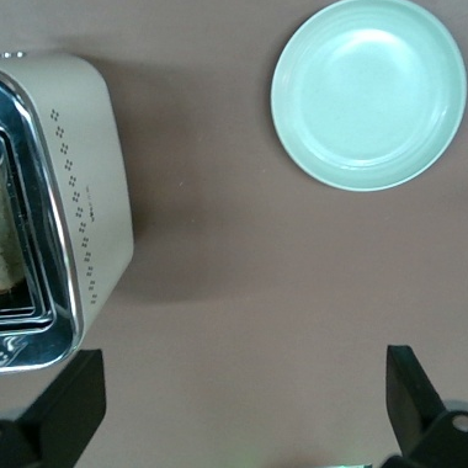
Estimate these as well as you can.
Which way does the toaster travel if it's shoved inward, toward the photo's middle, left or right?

right

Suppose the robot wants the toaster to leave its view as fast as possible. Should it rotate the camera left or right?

right

